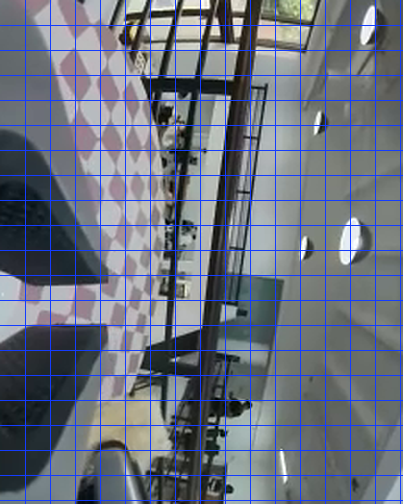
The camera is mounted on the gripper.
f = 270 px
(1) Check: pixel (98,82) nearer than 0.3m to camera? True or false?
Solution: False.
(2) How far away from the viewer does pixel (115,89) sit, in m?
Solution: 0.566m.
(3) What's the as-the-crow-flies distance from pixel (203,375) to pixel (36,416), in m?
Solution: 1.256m.
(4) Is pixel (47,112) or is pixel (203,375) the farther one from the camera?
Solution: Pixel (203,375).
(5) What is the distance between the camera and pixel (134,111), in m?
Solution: 0.665m.
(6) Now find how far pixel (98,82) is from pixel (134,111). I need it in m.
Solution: 0.170m.
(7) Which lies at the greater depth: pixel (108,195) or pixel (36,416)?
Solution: Pixel (108,195).
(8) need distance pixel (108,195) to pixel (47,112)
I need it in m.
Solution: 0.581m.
